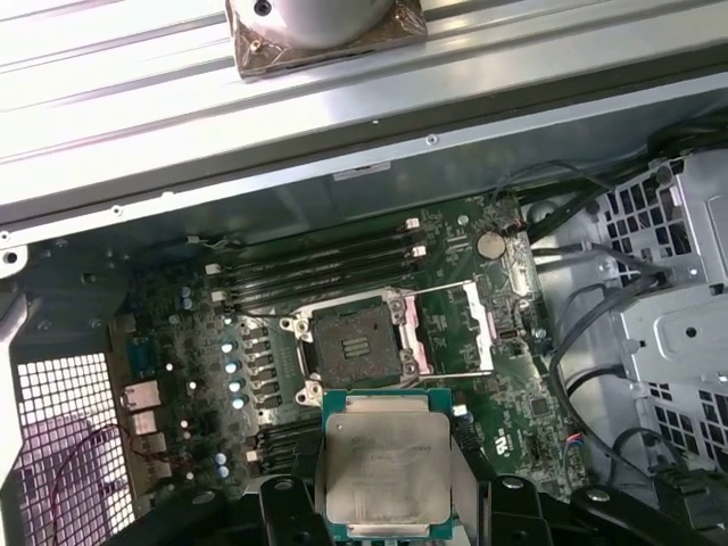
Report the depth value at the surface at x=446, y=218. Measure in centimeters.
Looks like 34 cm.
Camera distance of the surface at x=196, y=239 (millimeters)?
Around 299 mm.
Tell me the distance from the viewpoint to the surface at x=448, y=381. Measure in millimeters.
Its depth is about 328 mm.
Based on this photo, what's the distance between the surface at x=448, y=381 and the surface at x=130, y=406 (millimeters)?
The distance is about 222 mm.
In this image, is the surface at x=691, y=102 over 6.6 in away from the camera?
yes
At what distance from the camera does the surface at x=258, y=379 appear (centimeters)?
Roughly 33 cm.
